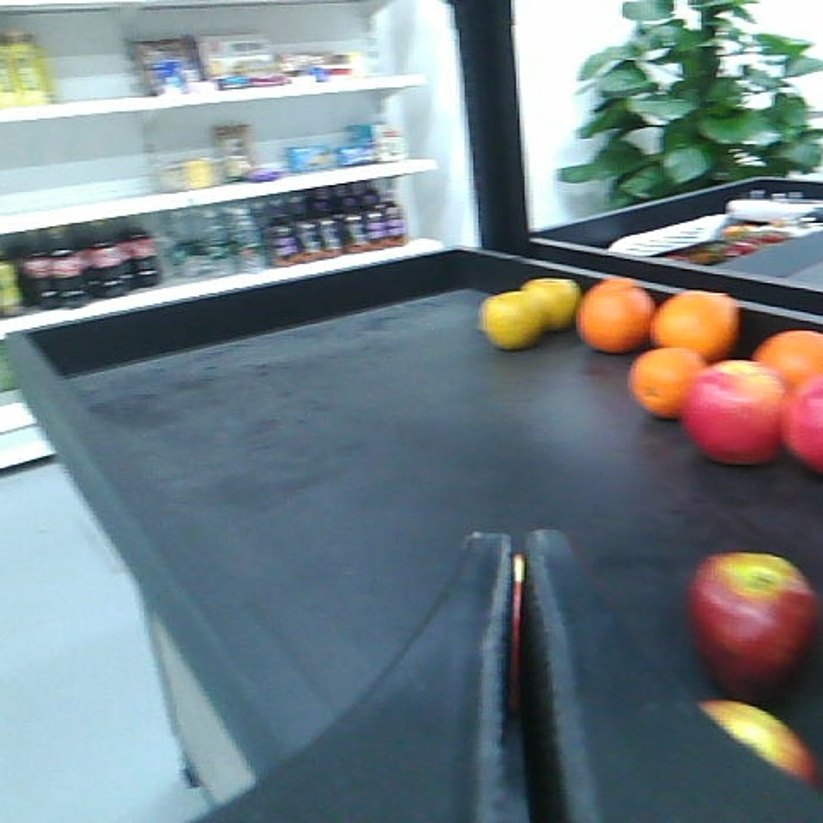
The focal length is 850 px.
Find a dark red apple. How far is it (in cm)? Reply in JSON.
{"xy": [753, 609], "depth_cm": 45.6}
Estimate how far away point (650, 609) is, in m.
0.574
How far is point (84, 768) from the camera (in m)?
1.375
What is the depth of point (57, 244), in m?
2.658
